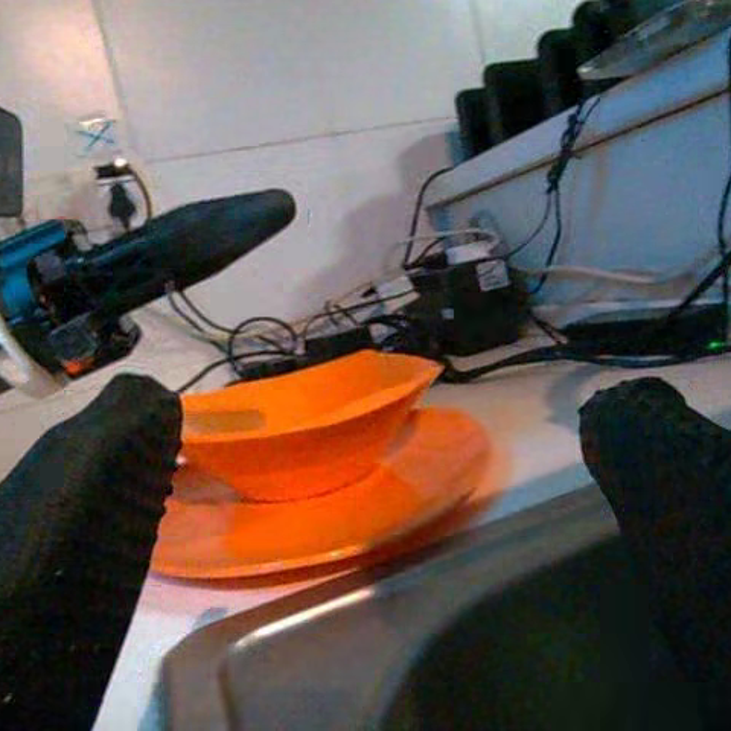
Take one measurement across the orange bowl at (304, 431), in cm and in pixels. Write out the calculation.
Physical size ≈ 12.2 cm
Edge pixels: (191, 461), (414, 404)
Apparent size = sqrt((414 - 191)^2 + (461 - 404)^2) = 230 px
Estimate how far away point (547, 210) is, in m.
0.687
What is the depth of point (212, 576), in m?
0.275
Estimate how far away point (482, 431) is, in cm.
37.6
